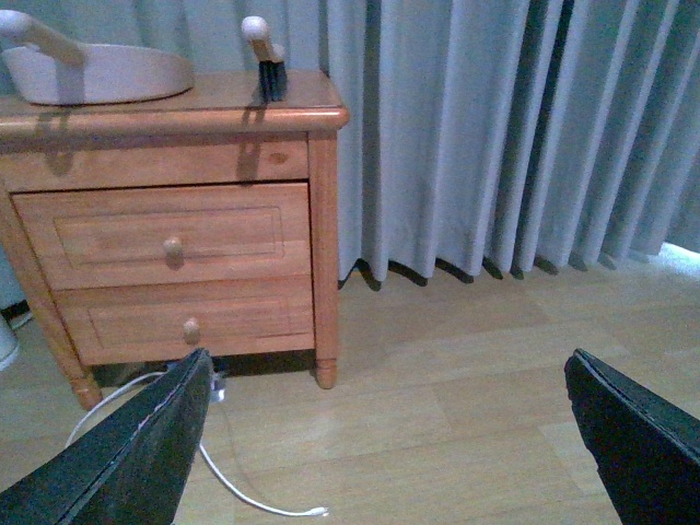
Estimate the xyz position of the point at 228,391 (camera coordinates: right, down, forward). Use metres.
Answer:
(-0.231, 0.233, 0.821)

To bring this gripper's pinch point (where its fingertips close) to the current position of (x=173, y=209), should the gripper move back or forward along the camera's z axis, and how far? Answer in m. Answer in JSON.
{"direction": "forward", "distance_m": 0.490}

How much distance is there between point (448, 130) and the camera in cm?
88.9

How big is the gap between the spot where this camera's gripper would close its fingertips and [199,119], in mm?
499

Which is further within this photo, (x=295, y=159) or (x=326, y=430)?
(x=326, y=430)

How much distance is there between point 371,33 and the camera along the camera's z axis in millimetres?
809

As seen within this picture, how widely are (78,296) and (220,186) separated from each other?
28.1 cm

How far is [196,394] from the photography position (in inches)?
3.61

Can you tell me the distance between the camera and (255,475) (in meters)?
0.671

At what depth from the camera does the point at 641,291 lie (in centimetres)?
110.6

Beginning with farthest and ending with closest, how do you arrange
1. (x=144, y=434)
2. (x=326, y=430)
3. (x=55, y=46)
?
(x=326, y=430), (x=55, y=46), (x=144, y=434)

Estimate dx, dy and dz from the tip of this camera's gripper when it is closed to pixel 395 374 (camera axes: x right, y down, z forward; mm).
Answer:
(82, 190, 766)

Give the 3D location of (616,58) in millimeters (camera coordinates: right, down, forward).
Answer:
(516, -406, 836)

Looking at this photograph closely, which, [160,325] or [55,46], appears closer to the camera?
[55,46]

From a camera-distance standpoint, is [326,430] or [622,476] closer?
[622,476]

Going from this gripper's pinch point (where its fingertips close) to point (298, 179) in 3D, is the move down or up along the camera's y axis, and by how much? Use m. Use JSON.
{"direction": "up", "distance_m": 0.143}

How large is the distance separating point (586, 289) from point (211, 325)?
932 millimetres

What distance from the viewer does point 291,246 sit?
63.7 cm

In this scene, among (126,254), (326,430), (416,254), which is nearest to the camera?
(126,254)

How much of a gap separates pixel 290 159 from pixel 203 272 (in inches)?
8.43

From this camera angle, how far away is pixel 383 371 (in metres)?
0.871

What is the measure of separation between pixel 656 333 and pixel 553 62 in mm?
639

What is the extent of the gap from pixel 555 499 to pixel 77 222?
0.786m

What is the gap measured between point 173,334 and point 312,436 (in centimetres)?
28.5

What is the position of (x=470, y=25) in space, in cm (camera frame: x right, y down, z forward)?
(22.8, -45.8, 81.7)

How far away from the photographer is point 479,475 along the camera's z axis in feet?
2.221

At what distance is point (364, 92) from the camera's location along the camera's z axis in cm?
85.1
